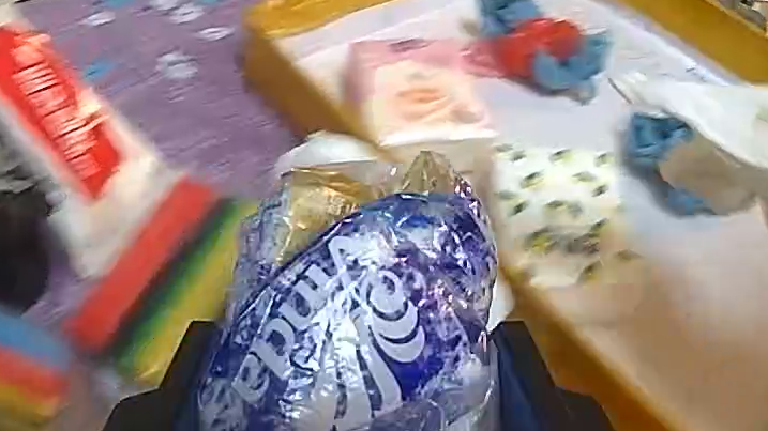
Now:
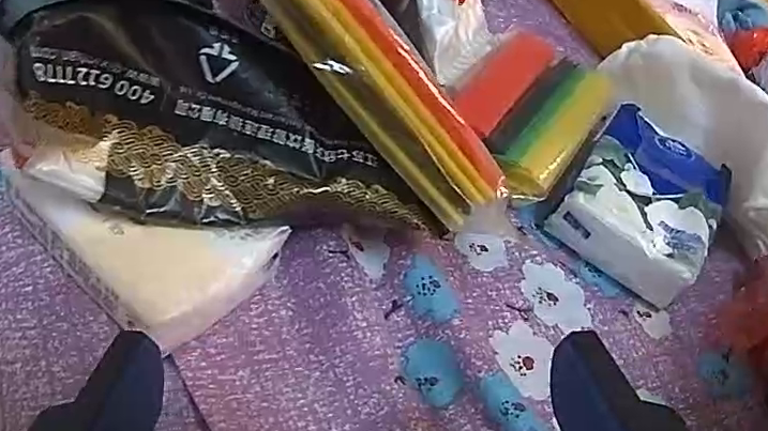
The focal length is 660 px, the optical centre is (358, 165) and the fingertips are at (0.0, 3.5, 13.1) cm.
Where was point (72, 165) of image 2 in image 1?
out of view
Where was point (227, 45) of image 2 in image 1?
out of view
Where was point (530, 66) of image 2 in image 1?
[171, 230]
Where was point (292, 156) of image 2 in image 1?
out of view
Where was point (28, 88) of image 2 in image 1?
out of view
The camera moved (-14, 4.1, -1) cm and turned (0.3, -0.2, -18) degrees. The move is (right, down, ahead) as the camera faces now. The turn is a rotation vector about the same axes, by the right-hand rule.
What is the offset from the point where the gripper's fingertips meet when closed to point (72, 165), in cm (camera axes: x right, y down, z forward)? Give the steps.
Match in image 1: out of view, so can't triangulate
Estimated depth ≈ 13.6 cm
Right of the camera ≈ -6.3 cm
Down from the camera ≈ 0.0 cm
Offset = (right, down, depth) - fingertips = (-6.3, 0.0, 13.6) - (0.0, 3.5, 13.1) = (-6.3, -3.5, 0.5) cm
Between the fingers? no
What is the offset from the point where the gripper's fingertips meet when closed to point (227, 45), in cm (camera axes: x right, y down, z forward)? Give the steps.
Match in image 1: out of view, so can't triangulate
Estimated depth ≈ 15.3 cm
Right of the camera = (x - centre x) × depth / focal length = (227 - 358) × 15.3 / 660 = -3.0 cm
Down from the camera = (y - centre y) × depth / focal length = (45 - 165) × 15.3 / 660 = -2.8 cm
Offset = (right, down, depth) - fingertips = (-3.0, -2.8, 15.3) - (0.0, 3.5, 13.1) = (-3.0, -6.3, 2.2) cm
Between the fingers? no
